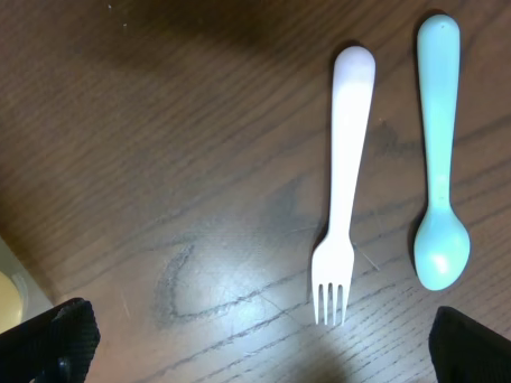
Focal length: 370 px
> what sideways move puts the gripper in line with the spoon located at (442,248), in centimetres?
Around 10.7 centimetres to the right.
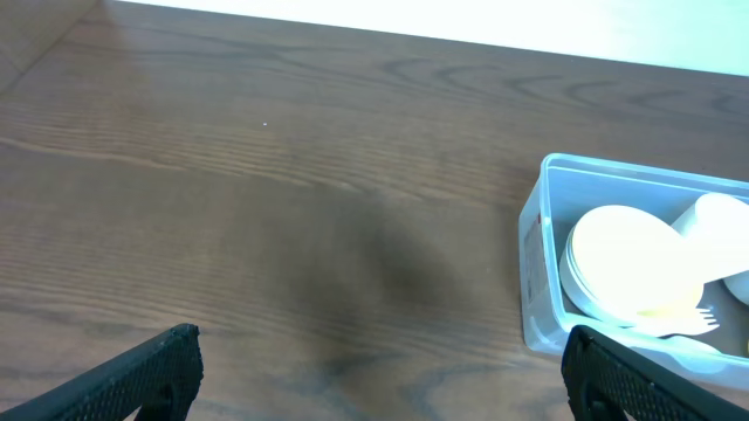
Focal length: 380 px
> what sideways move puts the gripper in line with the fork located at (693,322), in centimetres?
Around 30.5 centimetres to the right.
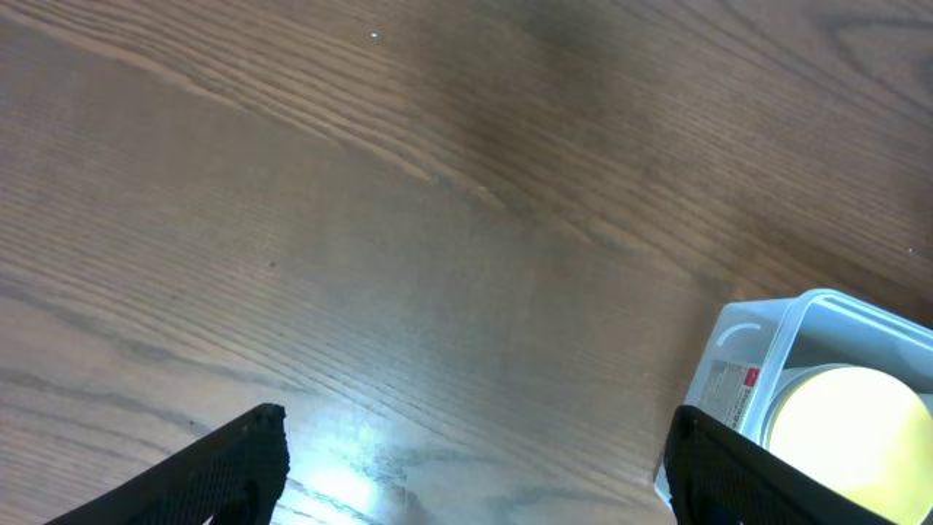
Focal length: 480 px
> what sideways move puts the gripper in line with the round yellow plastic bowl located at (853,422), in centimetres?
Around 25.8 centimetres to the right.
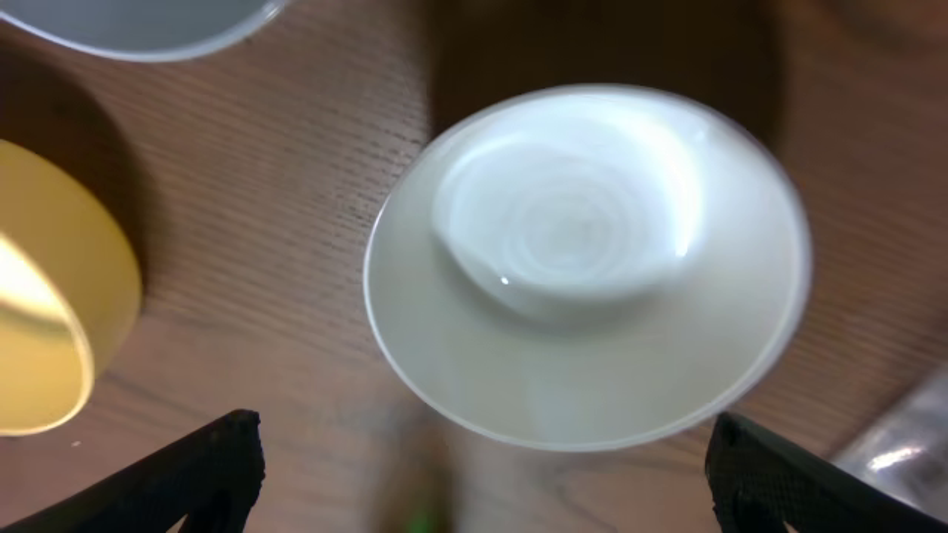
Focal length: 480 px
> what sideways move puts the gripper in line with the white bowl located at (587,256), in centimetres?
Around 4.1 centimetres to the right.
